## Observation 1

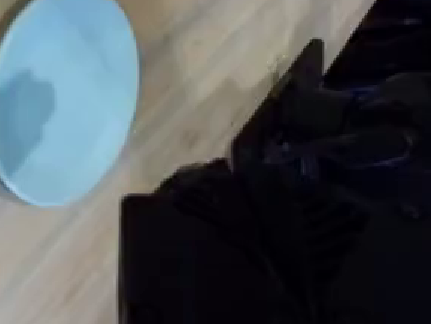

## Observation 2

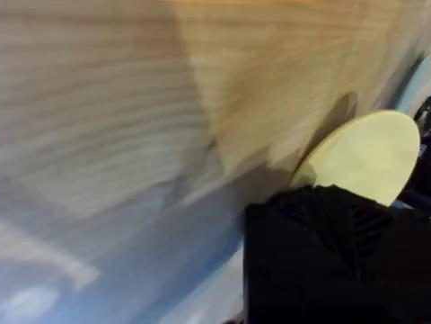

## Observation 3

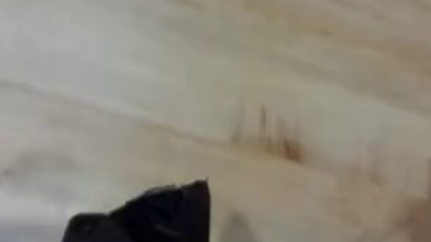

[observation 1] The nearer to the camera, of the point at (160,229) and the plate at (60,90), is the point at (160,229).
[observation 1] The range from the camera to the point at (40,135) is 26.2 centimeters.
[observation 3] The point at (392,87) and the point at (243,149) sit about 19.0 centimeters from each other.
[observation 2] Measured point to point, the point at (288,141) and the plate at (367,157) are 7.5 centimeters apart.
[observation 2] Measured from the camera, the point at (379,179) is 21.3 centimeters away.
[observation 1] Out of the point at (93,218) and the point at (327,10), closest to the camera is the point at (93,218).
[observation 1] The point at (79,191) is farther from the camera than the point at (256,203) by 12.9 centimeters.
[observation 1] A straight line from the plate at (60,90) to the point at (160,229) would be 13.9 centimeters long.
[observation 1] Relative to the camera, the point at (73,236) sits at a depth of 31.7 centimeters.
